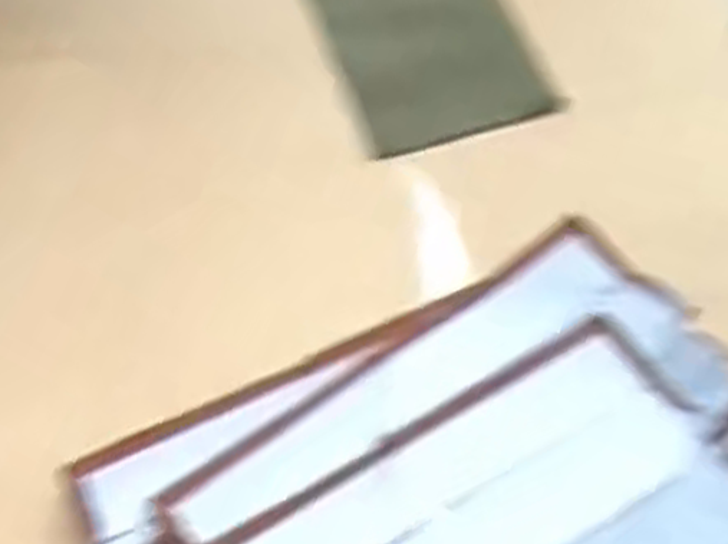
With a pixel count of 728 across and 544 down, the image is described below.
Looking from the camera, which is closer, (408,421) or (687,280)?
(408,421)

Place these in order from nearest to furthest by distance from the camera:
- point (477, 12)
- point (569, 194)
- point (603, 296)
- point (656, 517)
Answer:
point (656, 517)
point (603, 296)
point (569, 194)
point (477, 12)

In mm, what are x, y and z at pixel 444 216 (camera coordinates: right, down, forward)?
(41, -29, 558)

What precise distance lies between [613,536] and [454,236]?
0.185 m

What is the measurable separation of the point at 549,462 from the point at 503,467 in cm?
1.9

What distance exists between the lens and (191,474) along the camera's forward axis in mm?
459

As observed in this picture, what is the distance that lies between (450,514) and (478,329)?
0.291 feet

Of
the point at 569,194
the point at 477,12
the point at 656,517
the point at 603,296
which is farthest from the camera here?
the point at 477,12

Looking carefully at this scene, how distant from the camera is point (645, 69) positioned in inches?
23.48

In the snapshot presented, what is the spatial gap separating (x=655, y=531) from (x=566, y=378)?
76 mm

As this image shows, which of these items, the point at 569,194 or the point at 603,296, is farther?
the point at 569,194

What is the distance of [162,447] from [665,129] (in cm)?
30.6

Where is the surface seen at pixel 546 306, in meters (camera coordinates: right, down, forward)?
(0.081, 0.015, 0.485)

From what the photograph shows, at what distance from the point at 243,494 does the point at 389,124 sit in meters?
0.228

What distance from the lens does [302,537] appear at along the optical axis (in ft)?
1.417

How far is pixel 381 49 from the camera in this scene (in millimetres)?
617

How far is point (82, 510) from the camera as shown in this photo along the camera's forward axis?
459 millimetres

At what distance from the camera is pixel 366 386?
474 mm

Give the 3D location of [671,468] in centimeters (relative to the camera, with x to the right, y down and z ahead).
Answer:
(12.6, 8.1, 44.1)

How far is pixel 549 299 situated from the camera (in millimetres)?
487

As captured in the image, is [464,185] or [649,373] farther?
[464,185]

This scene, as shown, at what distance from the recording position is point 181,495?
454 mm

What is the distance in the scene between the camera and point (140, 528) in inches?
17.63
